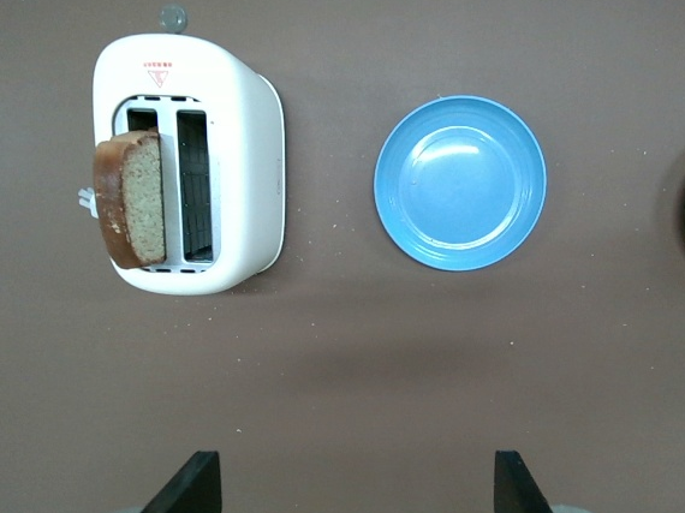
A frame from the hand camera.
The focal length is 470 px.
**If the camera panned left, would the toaster's distance from the centre of the view grow?**
No

**If this image is rotated 90 degrees counterclockwise, would the toaster end up above or below the gripper?**
Below

